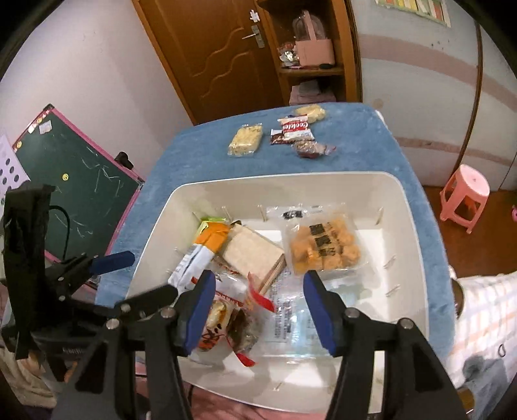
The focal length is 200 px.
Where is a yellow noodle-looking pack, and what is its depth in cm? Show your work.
Location: (245, 140)
Opposite edges: (230, 141), (261, 138)
Size in pixels = √((261 - 230)² + (141 - 138)²) = 31 px
True size ≈ 7.1 cm
Distance = focal length · true size / size in pixels = 200 · 7.1 / 31 = 45.8 cm
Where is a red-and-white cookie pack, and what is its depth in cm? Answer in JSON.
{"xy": [294, 128], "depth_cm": 40.2}
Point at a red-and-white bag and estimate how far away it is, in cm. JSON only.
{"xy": [220, 320], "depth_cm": 17.8}
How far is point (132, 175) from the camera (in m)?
0.74
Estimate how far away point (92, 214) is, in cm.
57.0
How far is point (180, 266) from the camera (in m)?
0.24
